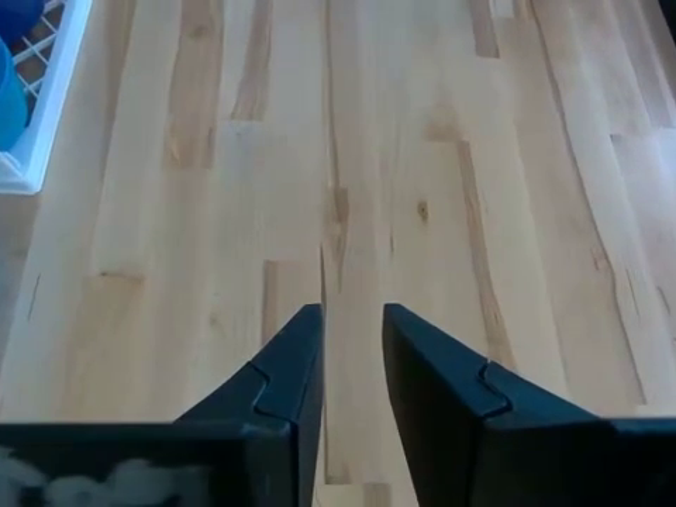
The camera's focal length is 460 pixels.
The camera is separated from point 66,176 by thirty-six centimetres.
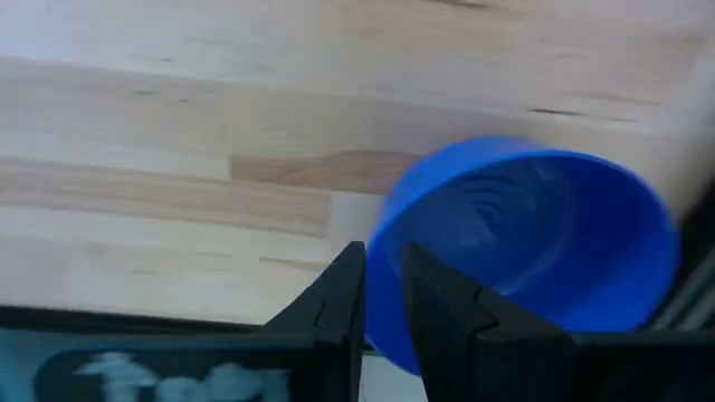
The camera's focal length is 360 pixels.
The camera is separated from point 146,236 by eighteen centimetres.
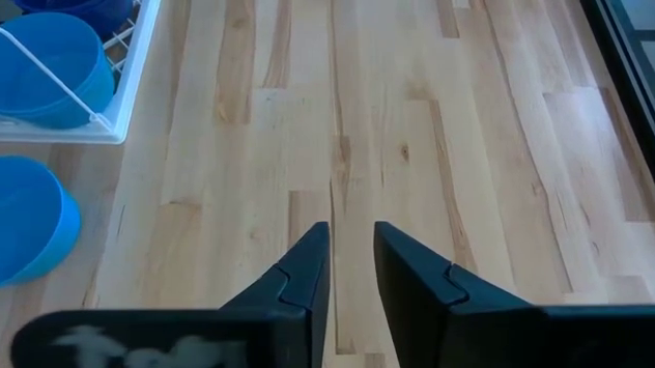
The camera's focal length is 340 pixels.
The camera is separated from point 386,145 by thirty-seven centimetres.
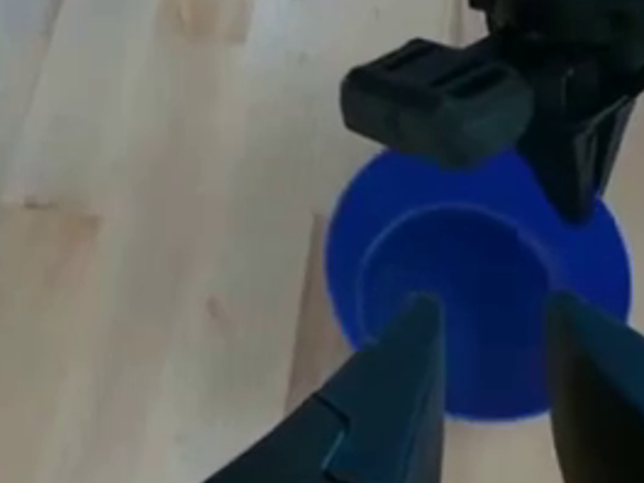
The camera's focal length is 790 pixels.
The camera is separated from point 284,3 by thirty-nine centimetres.
